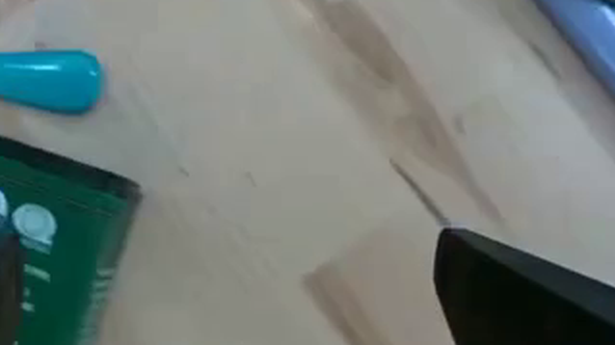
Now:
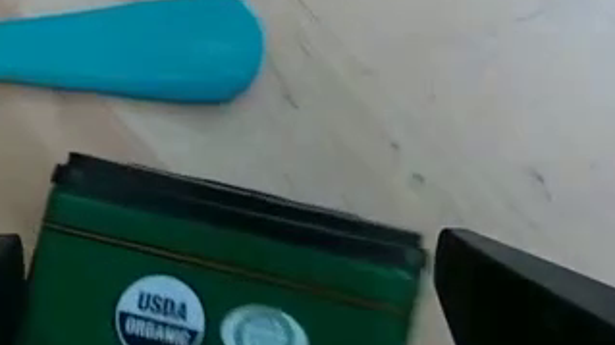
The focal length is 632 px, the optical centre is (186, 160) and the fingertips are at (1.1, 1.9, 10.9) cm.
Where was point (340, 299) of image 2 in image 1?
[77, 207]
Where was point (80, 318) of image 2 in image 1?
out of view
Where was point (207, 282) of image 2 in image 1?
[10, 190]
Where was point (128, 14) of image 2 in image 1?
[30, 58]
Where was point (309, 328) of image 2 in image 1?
[57, 218]
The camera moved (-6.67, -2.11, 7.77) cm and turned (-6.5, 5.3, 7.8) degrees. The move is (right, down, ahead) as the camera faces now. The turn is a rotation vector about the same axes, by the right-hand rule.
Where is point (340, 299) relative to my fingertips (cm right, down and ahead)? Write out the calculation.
Same point in image 1: (77, 207)
Lens distortion: small
Corrected for the turn = (77, 207) rotated by (6.5, -5.3, -7.8) degrees = (19, 154)
Disparity in x = 19 − 340 = -321 px
Pixels from centre = 19 − 186 = -167 px
Depth = (focal length × move right − pixels from centre × move ahead) ÷ disparity = (632 × (-6.67) − (-167) × 7.77) ÷ (-321) = (-4215.44 − (-1297.59)) ÷ (-321) = -2917.85 ÷ (-321) = 9.1 cm
Right of the camera = (x − centre x) × depth ÷ focal length = (340 − 186) × 9.1 ÷ 632 = 2.2 cm
Down from the camera = (y − centre y) × depth ÷ focal length = (299 − 160) × 9.1 ÷ 632 = 2.0 cm
From the fingertips = (right, down, depth) − fingertips = (2.2, 2.0, 9.1) − (1.1, 1.9, 10.9) = (1.1, 0.1, -1.8) cm
Between the fingers? yes
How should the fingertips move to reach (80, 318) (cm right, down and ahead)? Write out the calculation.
Same point in image 1: out of view, so can't triangulate
Depth by eye ≈ 9.4 cm
Right of the camera = (x − centre x) × depth ÷ focal length = (80 − 186) × 9.4 ÷ 632 = -1.6 cm
Down from the camera = (y − centre y) × depth ÷ focal length = (318 − 160) × 9.4 ÷ 632 = 2.4 cm
From the fingertips = (right, down, depth) − fingertips = (-1.6, 2.4, 9.4) − (1.1, 1.9, 10.9) = (-2.7, 0.5, -1.5) cm
Between the fingers? maybe
